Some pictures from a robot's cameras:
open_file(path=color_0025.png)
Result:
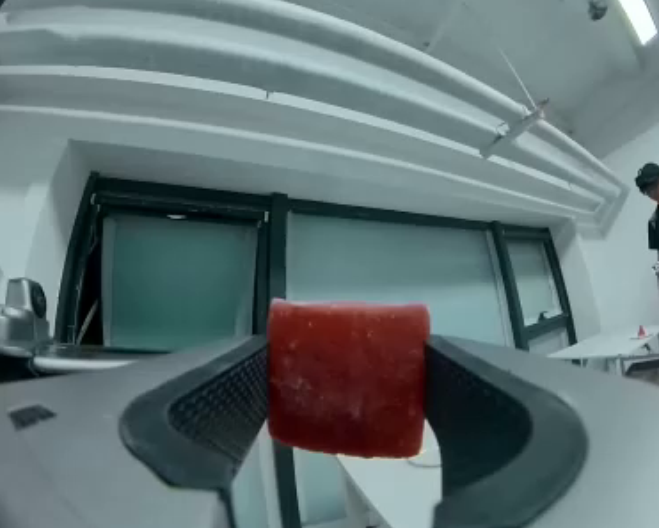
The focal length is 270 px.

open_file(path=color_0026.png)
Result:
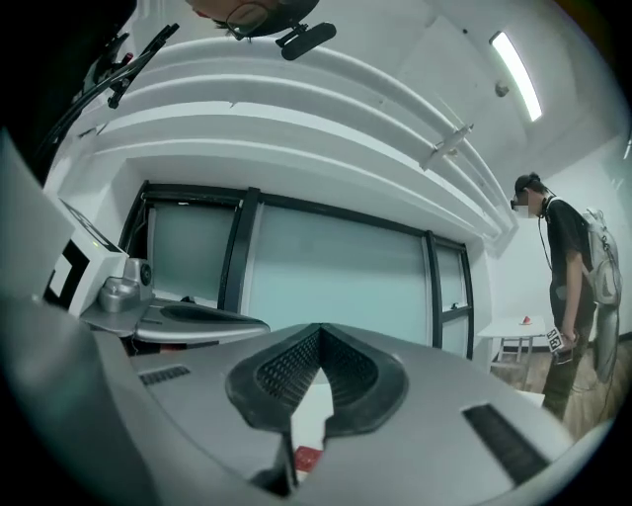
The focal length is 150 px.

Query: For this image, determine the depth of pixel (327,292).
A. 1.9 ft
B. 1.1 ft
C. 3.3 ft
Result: C
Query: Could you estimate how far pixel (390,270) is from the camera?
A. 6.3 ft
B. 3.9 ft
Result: B
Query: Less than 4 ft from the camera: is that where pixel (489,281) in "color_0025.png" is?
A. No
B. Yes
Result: A
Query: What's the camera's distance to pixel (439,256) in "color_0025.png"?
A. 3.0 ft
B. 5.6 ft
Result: B
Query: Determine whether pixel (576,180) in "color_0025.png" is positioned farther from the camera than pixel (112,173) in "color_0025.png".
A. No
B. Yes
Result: B
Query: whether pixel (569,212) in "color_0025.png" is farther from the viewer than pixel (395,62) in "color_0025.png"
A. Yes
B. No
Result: A
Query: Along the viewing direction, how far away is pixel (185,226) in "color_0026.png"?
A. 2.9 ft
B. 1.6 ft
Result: A
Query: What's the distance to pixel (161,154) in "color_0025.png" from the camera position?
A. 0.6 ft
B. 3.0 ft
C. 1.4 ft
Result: B
